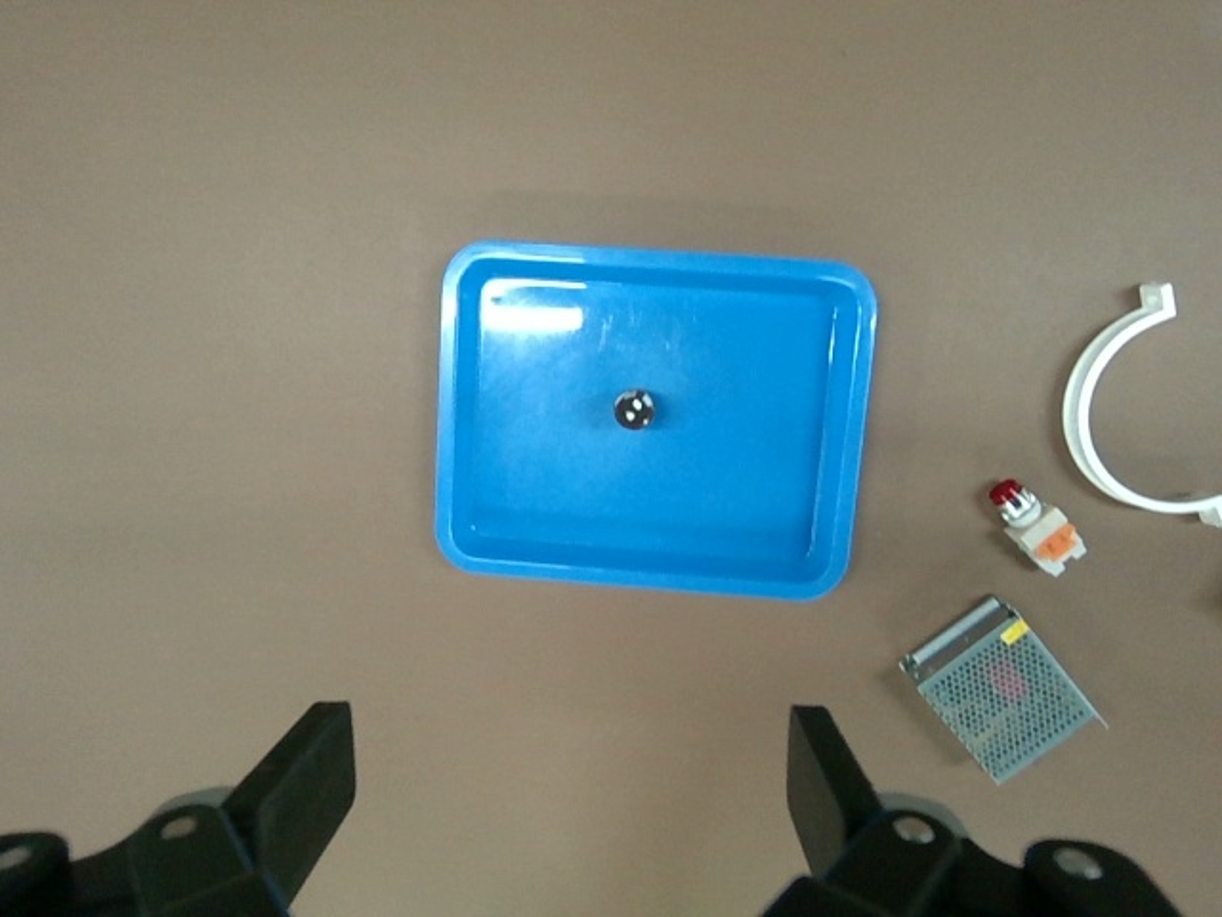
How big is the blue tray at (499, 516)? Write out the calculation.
True size ≈ 33.6 cm
Edges: (438, 401), (864, 435)
Size in the image = √((864 − 438)² + (435 − 401)²) = 427 px
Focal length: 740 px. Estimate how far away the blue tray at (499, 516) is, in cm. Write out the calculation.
Distance = focal length × true size / size in the image = 740 × 33.6 / 427 = 58.2 cm
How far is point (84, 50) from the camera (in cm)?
58.7
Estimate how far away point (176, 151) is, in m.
0.595
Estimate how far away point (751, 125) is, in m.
0.569
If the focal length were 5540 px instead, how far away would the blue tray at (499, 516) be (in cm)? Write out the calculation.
Distance = focal length × true size / size in the image = 5540 × 33.6 / 427 = 435.9 cm
